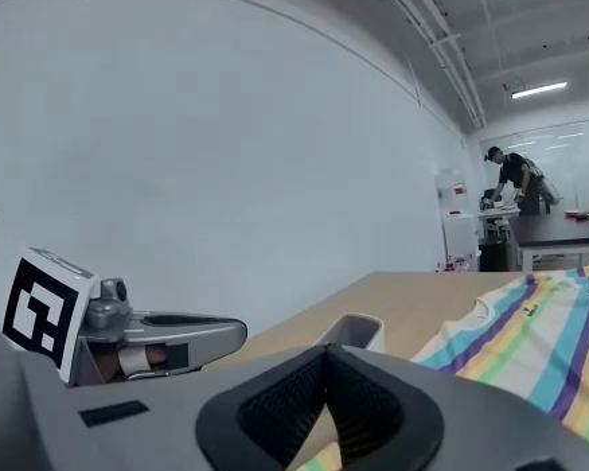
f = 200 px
**Question:** between the surface at <297, 253> and the box located at <354, 331> which is further from camera
**Answer:** The surface at <297, 253>

**Question:** How far away does the surface at <463, 288> sit from the point where this was shot? (Unit: cm)
**Answer:** 44.0 cm

**Question:** Would you say the surface at <474, 242> or the surface at <440, 339> is farther from the camera?
**Answer:** The surface at <474, 242>

**Question:** Depth reading at the surface at <211, 259>? (Unit: cm)
**Answer:** 54.2 cm

